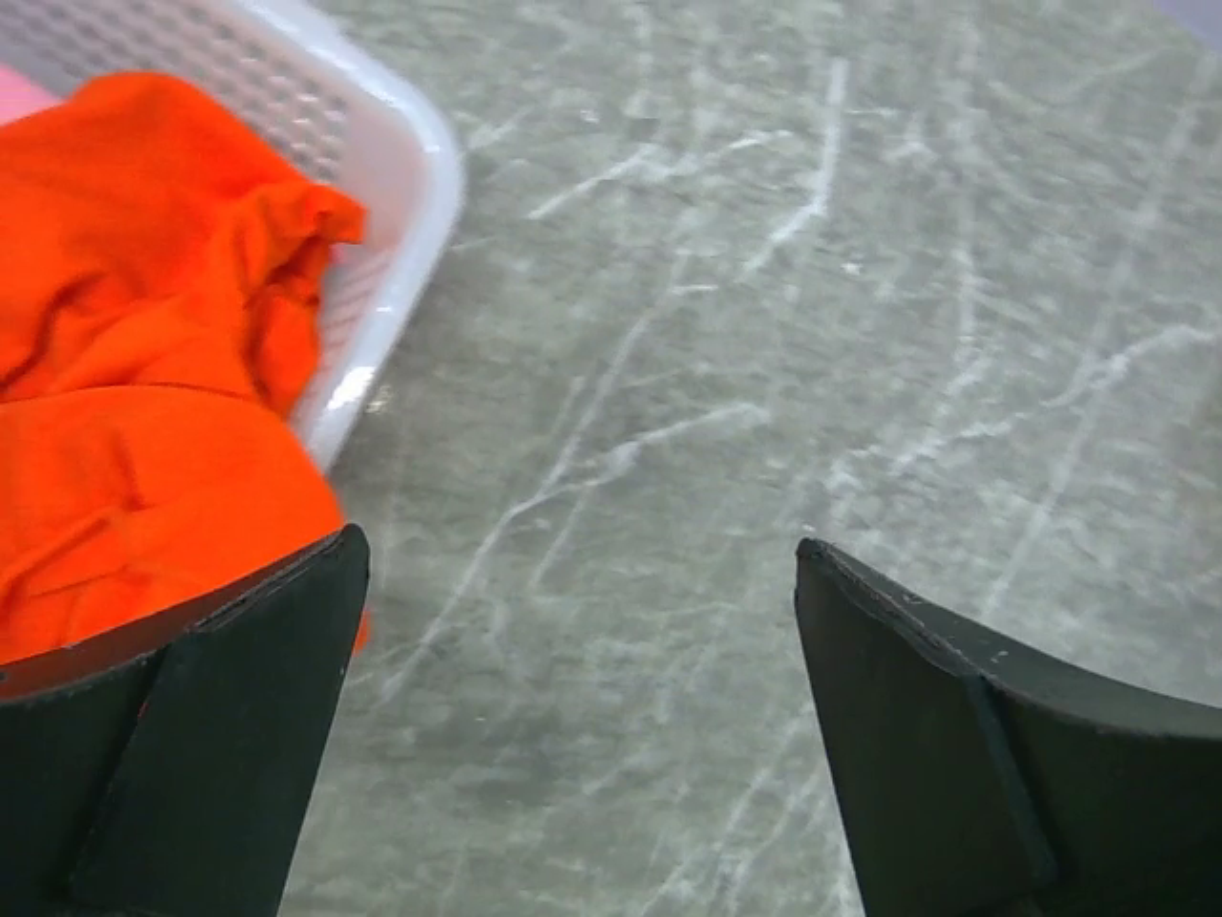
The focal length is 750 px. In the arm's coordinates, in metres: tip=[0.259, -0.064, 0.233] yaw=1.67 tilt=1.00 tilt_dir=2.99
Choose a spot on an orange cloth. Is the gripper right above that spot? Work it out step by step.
Orange cloth: pixel (163, 243)
Where the gripper would land: (426, 530)
Gap right in the image ≈ -0.106 m
Gap up in the image ≈ 0.106 m
Image right, in the arm's axes = (cos(yaw), sin(yaw)) = (cos(1.67), sin(1.67)) = (-0.099, 0.995)
Image up, in the arm's axes = (-sin(yaw), cos(yaw)) = (-0.995, -0.099)
Move = gap right * image right + gap up * image up = -0.106 * (-0.099, 0.995) + 0.106 * (-0.995, -0.099) = (-0.095, -0.116) m
Goal = tip + move = (0.259, -0.064) + (-0.095, -0.116) = (0.164, -0.180) m
Distance to move = sqrt((-0.095)^2 + (-0.116)^2) = 0.150 m
Lined up (within 0.02 m)? 0.150 >= 0.02, so no
